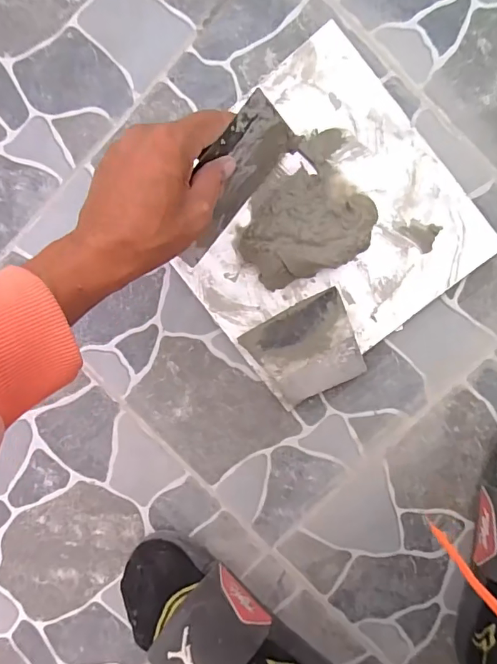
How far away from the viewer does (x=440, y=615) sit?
0.463 m

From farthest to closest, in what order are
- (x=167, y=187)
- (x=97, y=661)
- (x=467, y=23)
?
(x=97, y=661)
(x=467, y=23)
(x=167, y=187)

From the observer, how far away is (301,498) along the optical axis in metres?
0.460

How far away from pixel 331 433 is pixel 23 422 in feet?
1.015

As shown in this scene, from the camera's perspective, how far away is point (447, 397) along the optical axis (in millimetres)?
440

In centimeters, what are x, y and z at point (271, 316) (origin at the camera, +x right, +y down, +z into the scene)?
(2.2, -1.4, 43.5)

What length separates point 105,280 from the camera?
0.874 feet

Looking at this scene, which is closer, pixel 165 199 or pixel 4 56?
pixel 165 199

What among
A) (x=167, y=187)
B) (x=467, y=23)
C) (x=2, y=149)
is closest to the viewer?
(x=167, y=187)

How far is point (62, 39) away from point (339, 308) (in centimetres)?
35.6

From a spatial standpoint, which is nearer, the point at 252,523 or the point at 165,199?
the point at 165,199

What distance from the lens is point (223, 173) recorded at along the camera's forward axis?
1.085ft

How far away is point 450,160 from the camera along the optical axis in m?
0.413

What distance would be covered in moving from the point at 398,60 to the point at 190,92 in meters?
0.187

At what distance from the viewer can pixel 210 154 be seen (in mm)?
327

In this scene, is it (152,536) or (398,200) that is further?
(152,536)

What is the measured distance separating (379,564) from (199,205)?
391 millimetres

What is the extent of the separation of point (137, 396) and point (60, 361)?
228mm

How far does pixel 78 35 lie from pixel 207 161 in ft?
0.716

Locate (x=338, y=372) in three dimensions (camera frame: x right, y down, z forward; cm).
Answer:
(8.2, 3.7, 42.0)

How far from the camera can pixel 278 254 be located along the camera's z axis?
15.93 inches

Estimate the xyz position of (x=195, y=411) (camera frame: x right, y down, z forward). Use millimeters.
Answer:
(-53, 80, 459)

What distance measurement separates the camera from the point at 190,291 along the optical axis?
0.440 meters
